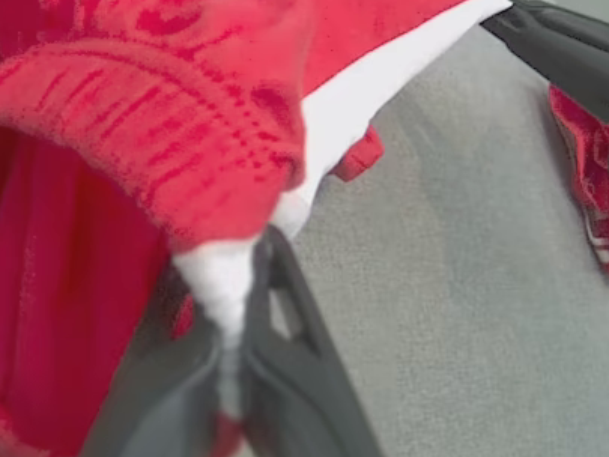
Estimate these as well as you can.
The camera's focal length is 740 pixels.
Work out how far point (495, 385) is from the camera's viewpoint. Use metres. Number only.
0.347
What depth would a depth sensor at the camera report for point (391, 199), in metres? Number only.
0.324
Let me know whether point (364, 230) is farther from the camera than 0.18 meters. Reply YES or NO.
YES
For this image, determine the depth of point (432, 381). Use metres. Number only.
0.309
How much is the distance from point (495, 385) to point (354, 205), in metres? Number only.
0.114
